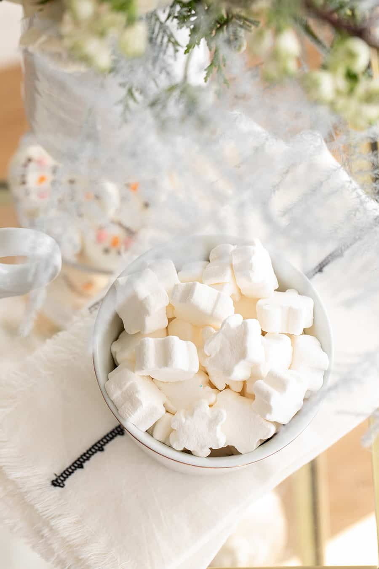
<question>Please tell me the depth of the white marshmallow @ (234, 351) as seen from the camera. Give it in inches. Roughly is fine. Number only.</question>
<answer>15</answer>
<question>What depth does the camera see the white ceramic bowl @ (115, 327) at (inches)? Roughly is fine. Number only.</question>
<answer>17</answer>
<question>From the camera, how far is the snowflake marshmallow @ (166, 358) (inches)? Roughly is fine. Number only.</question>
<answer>15</answer>
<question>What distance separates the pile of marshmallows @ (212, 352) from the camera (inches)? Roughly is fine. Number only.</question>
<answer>15</answer>
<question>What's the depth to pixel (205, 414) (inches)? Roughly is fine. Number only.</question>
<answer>15</answer>
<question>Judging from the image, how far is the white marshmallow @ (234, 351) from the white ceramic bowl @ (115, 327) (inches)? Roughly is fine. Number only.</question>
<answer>3</answer>
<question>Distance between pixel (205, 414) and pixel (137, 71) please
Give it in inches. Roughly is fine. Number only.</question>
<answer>6</answer>
